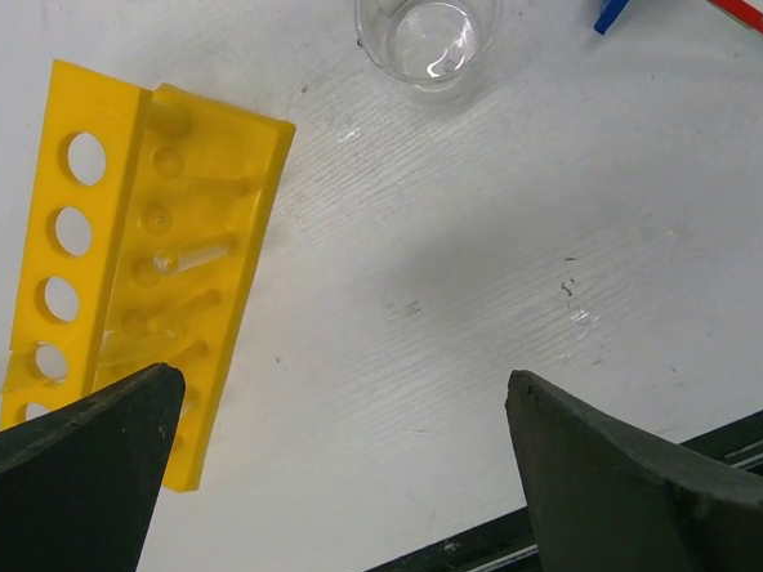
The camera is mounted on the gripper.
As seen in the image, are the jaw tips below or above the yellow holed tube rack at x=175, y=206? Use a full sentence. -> The jaw tips appear below the yellow holed tube rack at x=175, y=206 in the image.
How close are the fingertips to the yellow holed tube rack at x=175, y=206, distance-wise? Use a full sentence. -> Distance from the claw tips to the yellow holed tube rack at x=175, y=206 is estimated at 200 mm.
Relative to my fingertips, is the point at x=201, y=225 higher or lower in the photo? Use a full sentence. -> In the photo, the point at x=201, y=225 appears higher than the fingertips.
